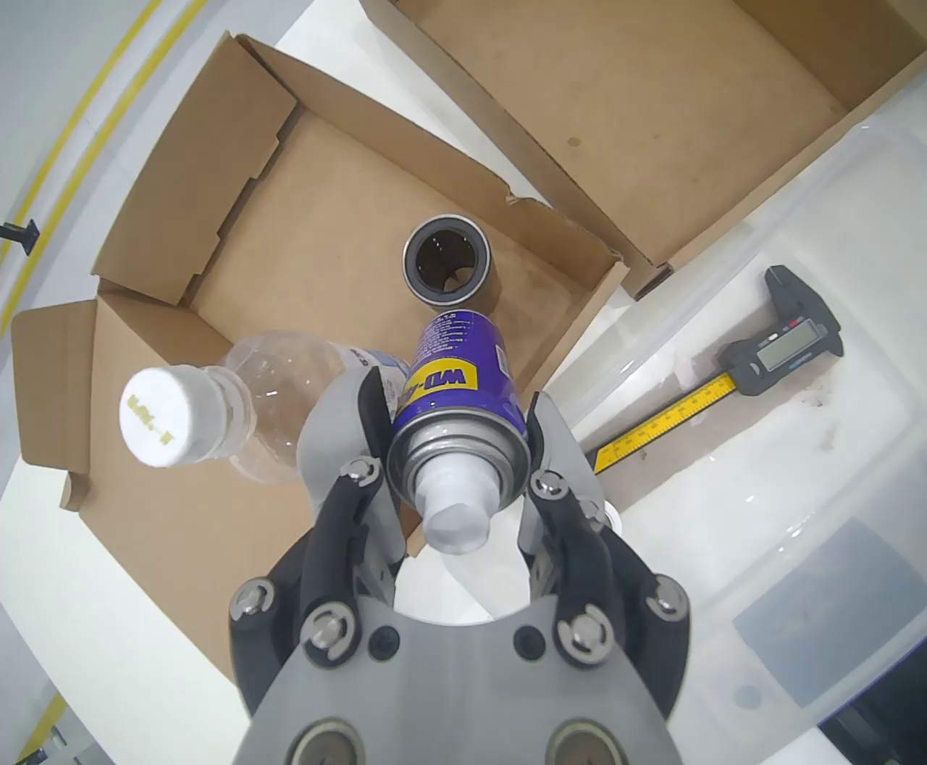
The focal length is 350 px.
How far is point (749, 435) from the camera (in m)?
0.23
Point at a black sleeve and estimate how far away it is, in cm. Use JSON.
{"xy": [448, 258], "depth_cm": 23.3}
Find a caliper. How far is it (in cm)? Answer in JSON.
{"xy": [768, 347], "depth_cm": 20.9}
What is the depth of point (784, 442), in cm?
22.4
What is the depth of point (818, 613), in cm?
22.3
